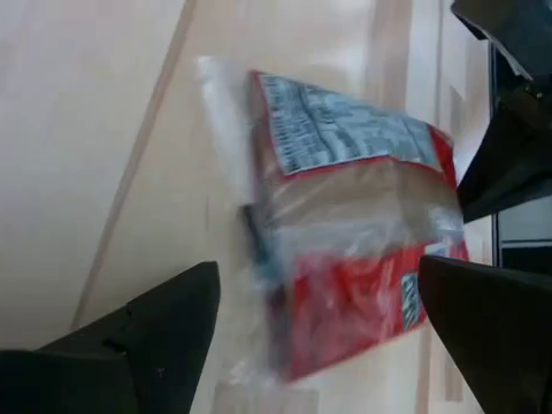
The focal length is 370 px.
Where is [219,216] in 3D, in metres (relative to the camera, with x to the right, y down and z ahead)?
(-0.017, 0.003, 0.112)

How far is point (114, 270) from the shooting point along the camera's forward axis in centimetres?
9.1

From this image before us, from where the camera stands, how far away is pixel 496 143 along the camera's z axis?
192 mm

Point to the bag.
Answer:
(359,240)

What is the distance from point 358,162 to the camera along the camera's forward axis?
13.4 centimetres

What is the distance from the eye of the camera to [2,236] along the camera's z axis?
7.8 cm

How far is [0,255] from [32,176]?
0.018 m

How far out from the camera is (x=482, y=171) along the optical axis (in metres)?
0.199

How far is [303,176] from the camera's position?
0.397 feet

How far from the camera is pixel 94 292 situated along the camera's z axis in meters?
0.088

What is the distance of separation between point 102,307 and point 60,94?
5.1 cm

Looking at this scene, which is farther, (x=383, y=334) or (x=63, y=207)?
(x=383, y=334)

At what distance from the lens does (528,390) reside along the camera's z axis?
0.064 meters

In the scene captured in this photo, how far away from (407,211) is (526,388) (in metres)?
0.087

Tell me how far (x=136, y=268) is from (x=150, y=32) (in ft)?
0.214

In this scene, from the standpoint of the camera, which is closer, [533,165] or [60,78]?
[60,78]

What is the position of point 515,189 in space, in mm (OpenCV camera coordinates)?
(127, -9, 193)
